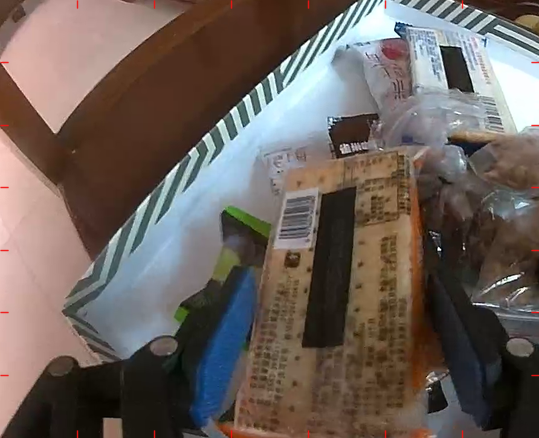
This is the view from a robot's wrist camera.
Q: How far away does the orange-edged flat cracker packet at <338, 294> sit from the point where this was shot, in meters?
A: 0.112 m
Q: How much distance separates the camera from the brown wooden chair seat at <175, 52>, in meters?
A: 0.289 m
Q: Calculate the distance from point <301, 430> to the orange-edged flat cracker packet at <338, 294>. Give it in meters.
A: 0.044 m
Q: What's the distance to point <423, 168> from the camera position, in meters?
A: 0.147 m
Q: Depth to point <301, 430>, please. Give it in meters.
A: 0.093 m
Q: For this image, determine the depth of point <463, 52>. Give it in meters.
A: 0.192 m
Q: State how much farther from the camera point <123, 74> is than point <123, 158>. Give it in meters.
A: 0.040 m
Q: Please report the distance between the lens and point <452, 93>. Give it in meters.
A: 0.175 m
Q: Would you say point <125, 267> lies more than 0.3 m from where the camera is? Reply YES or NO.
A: NO
